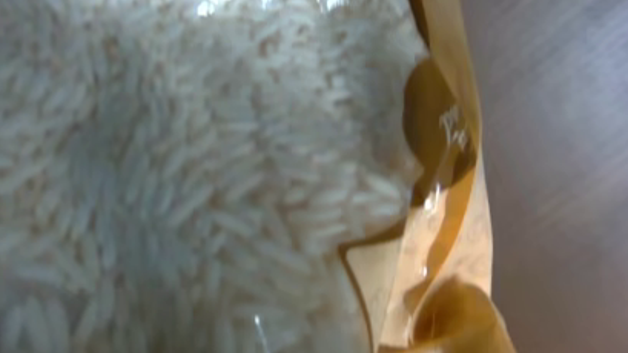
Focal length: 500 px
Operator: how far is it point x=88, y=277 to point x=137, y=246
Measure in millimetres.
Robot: That's roughly 8 mm.
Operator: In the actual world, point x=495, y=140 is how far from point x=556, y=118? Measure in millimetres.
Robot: That's roughly 14 mm.
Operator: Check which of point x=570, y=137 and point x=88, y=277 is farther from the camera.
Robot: Looks like point x=570, y=137.
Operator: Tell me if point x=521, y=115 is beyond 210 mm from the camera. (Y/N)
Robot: N
